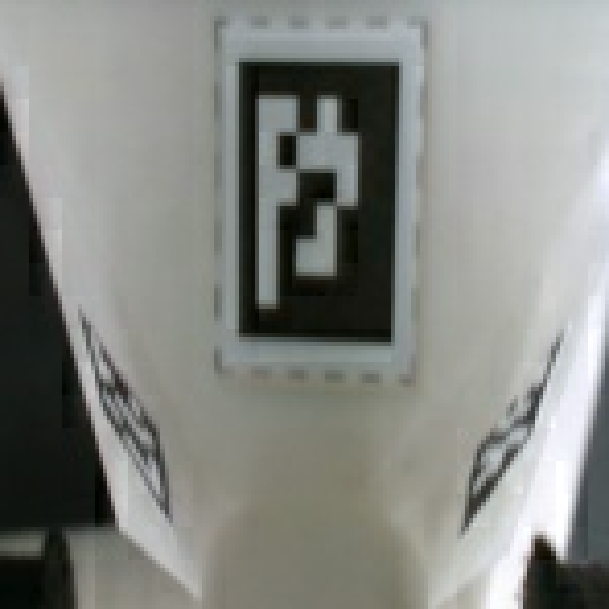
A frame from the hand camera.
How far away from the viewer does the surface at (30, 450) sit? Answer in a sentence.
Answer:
I'd say 17.6 centimeters.
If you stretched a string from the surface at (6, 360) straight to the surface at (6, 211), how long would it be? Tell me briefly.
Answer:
About 2.5 centimeters apart.
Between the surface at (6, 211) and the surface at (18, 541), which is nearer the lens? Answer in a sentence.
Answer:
The surface at (6, 211) sits closer.
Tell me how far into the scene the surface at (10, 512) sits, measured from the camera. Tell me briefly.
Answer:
18.1 centimeters, roughly.
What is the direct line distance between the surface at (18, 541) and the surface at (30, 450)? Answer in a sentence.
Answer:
My estimate is 1.8 centimeters.
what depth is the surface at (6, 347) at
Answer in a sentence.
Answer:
The depth is 16.6 centimeters.
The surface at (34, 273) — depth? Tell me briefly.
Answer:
Roughly 16.1 centimeters from the viewpoint.
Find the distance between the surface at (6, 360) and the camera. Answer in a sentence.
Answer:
It's roughly 16.7 centimeters from the lens.
